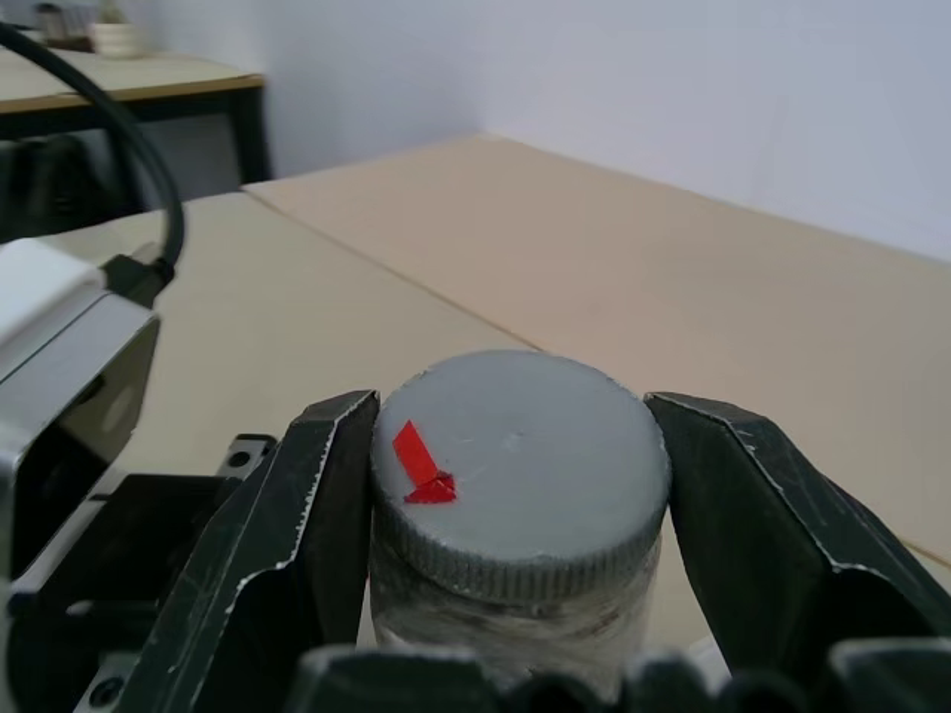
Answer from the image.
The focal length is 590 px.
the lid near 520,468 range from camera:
0.083m.
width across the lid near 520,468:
0.043m.
